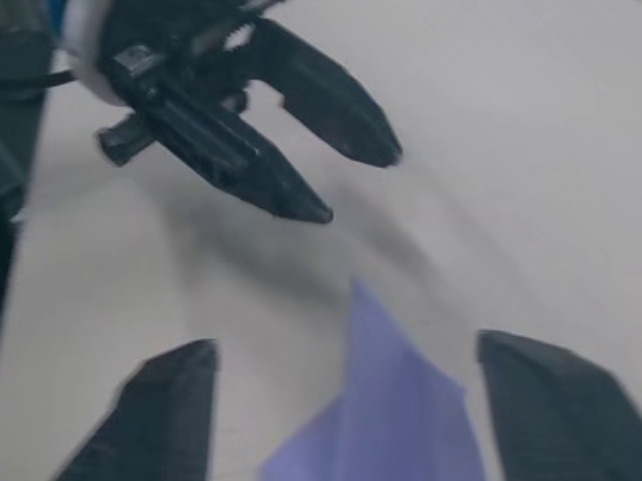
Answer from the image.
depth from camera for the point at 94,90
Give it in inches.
9.5 inches.
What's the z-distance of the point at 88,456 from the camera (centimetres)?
6.7 centimetres.
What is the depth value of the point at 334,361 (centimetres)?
22.9 centimetres.
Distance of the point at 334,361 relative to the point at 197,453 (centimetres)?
15.0 centimetres.
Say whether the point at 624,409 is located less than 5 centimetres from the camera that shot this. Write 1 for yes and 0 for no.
0
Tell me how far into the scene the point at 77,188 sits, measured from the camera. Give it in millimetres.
336 millimetres.
